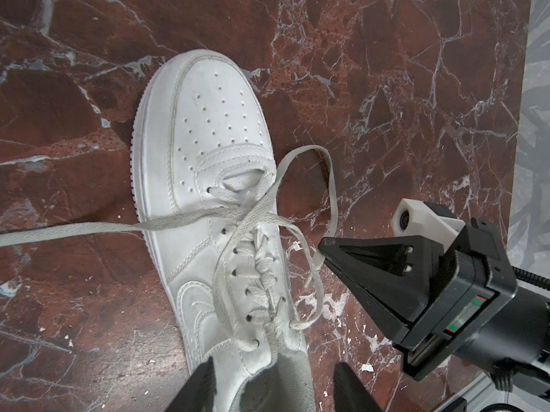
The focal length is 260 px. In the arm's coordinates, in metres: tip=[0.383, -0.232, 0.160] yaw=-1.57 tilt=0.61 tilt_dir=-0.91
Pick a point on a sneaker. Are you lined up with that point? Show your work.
Sneaker: pixel (217, 160)
Spot straight below the gripper: (213, 308)
Gap right in the picture ≈ 0.008 m
Gap up in the picture ≈ 0.084 m
Picture right, in the arm's axes = (cos(yaw), sin(yaw)) = (cos(-1.57), sin(-1.57)) = (0.001, -1.000)
Picture up, in the arm's axes = (-sin(yaw), cos(yaw)) = (1.000, 0.001)
Move = gap right × picture right + gap up × picture up = 0.008 × (0.001, -1.000) + 0.084 × (1.000, 0.001) = (0.084, -0.008) m
Goal = tip + move = (0.383, -0.232) + (0.084, -0.008) = (0.467, -0.240) m
Distance to move = √(0.084² + (-0.008)²) = 0.084 m
Lined up (within 0.02 m)? 0.084 ≥ 0.02, so no
